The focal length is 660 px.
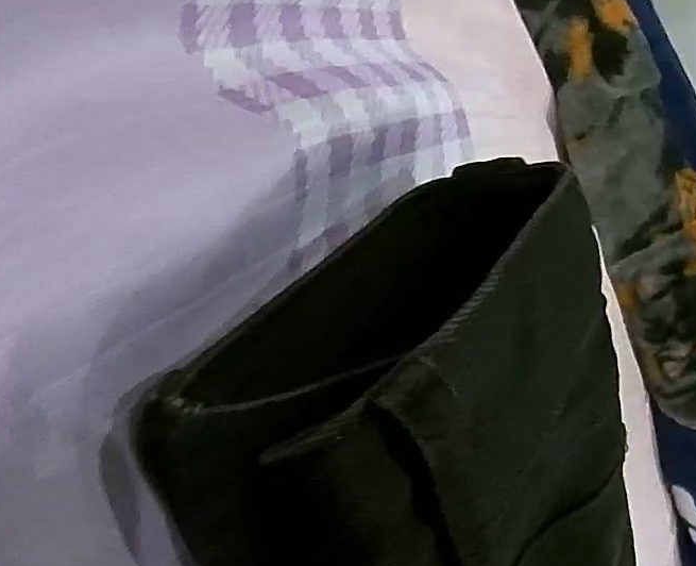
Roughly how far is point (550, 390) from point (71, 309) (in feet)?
0.329

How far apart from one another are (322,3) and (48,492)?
0.542 feet

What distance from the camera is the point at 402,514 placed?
9.8 centimetres

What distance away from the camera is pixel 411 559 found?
3.88 inches

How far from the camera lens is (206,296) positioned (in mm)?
129

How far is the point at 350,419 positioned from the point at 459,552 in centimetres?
3.2

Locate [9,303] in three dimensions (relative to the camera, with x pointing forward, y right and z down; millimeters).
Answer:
(94, -53, 1)

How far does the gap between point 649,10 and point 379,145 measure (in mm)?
334

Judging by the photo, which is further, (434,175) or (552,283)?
(434,175)

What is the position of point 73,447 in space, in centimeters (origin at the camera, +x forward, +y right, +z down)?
(9.5, -4.4, 2.4)

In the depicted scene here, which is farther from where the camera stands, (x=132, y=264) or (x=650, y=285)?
(x=650, y=285)

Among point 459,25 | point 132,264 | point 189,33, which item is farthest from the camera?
point 459,25

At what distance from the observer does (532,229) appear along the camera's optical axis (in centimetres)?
14.3

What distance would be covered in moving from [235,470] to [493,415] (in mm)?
47

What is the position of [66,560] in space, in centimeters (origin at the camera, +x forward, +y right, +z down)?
(8.7, -4.4, 4.0)

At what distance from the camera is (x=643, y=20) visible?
40.5 cm

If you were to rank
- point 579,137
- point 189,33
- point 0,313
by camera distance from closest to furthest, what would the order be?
point 0,313
point 189,33
point 579,137

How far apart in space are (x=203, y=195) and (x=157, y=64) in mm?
32

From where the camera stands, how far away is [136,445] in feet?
0.347

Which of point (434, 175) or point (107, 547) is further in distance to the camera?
point (434, 175)

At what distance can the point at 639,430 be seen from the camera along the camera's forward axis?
0.451m

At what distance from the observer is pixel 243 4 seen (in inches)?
6.40

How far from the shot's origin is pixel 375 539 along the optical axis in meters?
0.095
